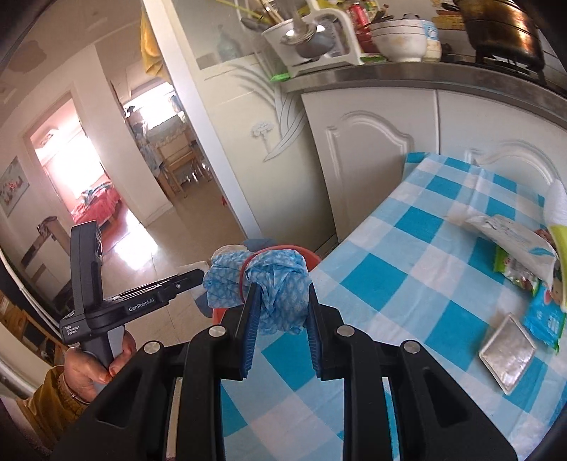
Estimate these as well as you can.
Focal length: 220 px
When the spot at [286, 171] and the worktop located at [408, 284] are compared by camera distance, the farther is the spot at [286, 171].
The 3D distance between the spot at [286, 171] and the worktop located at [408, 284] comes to 623mm.
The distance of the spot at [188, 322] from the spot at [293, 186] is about 838mm.
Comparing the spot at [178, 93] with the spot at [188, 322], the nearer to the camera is the spot at [178, 93].
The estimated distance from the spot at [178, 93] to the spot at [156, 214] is 2187mm.
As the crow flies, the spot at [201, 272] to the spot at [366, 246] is 201mm.
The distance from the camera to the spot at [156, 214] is 2219mm.
